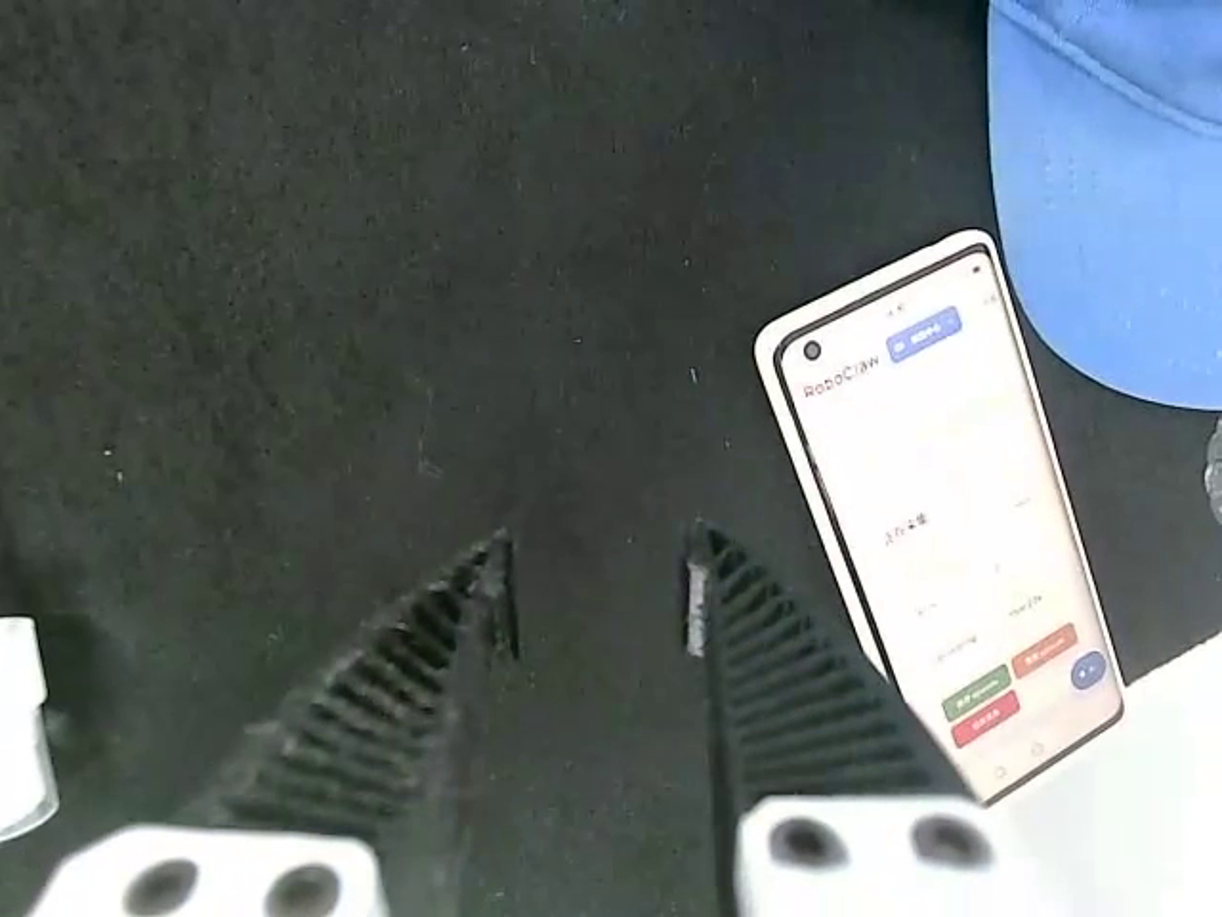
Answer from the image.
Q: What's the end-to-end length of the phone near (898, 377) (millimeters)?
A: 162 mm
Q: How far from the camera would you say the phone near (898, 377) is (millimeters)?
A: 241 mm
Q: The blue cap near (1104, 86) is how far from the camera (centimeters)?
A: 22.7 cm
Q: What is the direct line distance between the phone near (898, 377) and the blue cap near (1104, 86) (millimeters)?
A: 91 mm
